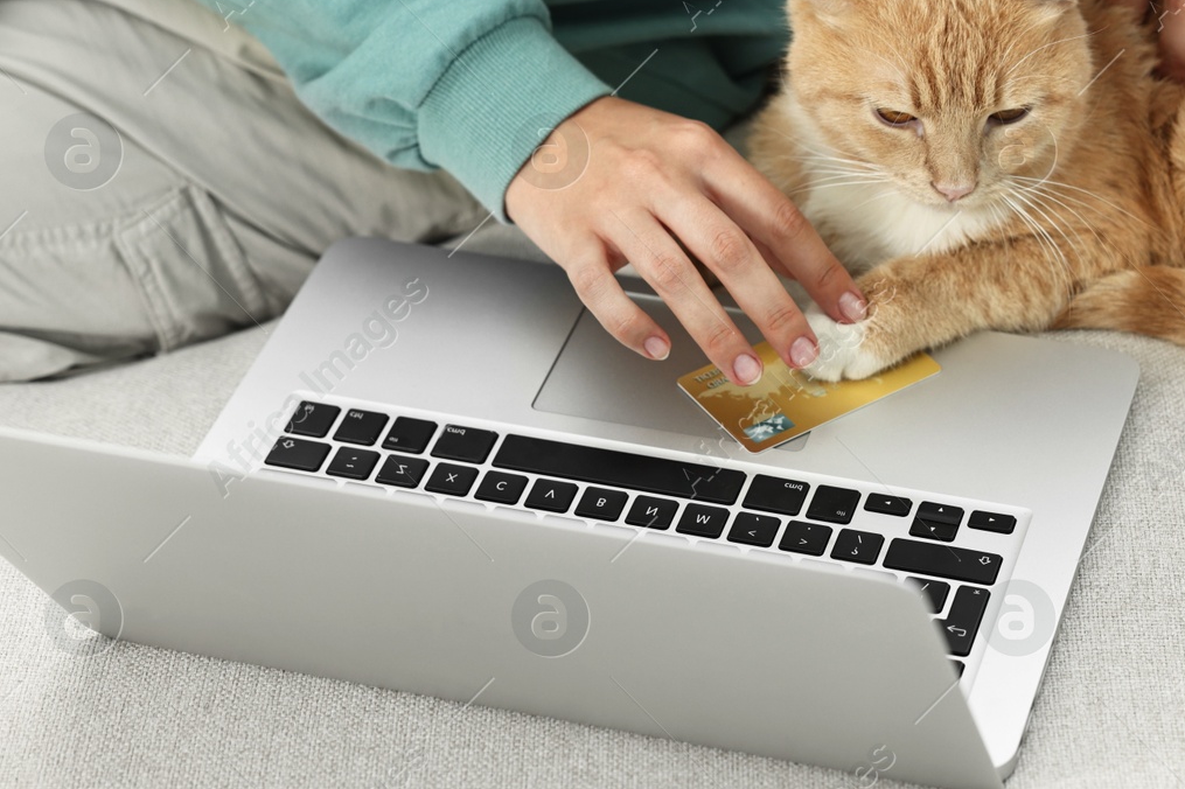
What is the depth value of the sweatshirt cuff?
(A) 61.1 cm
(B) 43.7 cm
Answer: A
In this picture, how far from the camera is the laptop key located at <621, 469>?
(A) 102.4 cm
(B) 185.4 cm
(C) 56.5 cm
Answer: C
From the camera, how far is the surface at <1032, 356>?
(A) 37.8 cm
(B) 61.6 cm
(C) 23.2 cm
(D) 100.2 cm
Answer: B
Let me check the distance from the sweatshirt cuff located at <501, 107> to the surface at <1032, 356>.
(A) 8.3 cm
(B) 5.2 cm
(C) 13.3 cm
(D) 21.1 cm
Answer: D
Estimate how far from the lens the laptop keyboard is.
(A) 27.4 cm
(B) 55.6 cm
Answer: B
